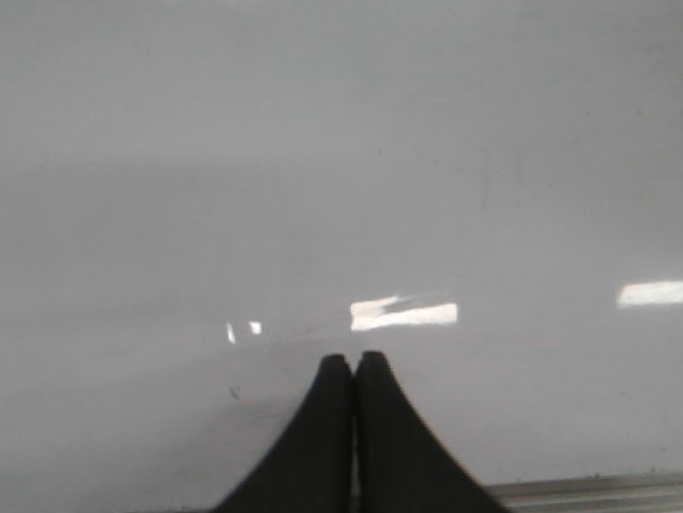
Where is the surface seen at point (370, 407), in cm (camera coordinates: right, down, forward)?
(0.4, 2.3, 9.1)

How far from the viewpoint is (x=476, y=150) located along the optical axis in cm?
15.9

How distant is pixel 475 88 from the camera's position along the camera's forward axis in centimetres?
15.8

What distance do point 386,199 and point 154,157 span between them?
0.061m

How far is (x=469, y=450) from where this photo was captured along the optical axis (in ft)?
0.517

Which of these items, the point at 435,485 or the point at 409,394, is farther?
the point at 409,394

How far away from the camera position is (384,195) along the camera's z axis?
0.157 meters

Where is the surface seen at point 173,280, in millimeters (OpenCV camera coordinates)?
(-43, 6, 154)

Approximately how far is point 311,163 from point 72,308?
70mm

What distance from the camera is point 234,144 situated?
0.155 m

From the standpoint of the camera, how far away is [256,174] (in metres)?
0.155

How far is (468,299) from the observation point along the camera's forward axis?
0.159 m

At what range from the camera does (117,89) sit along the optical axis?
0.152 metres

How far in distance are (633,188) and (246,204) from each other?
10.5 cm

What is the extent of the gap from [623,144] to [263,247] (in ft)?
0.333

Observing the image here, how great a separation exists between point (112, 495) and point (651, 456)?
13.8 cm

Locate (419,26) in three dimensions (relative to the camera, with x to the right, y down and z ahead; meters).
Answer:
(0.021, -0.061, 0.157)

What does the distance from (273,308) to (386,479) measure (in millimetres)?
87

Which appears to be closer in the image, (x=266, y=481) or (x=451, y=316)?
(x=266, y=481)

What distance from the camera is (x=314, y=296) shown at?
157 mm

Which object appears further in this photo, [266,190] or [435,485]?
[266,190]
